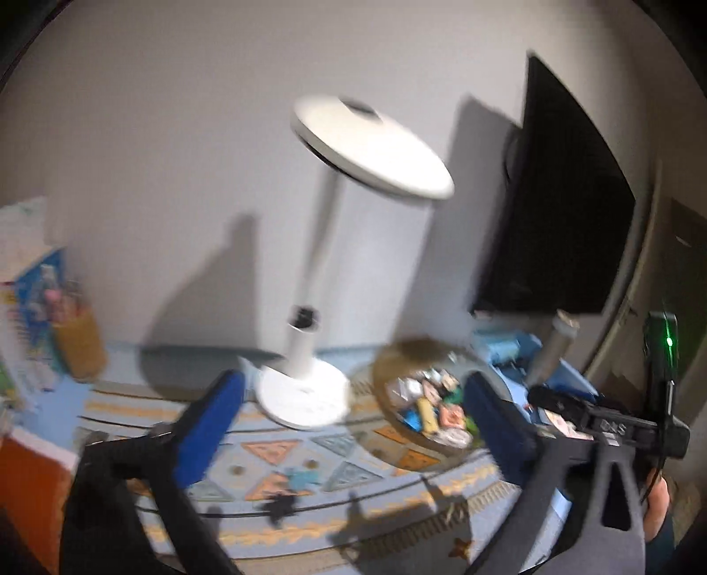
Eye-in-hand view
depth at the point at (140, 236) - 0.324 metres
the point at (352, 361) camera distance - 0.535 metres
the point at (291, 117) z distance from camera - 0.324 metres
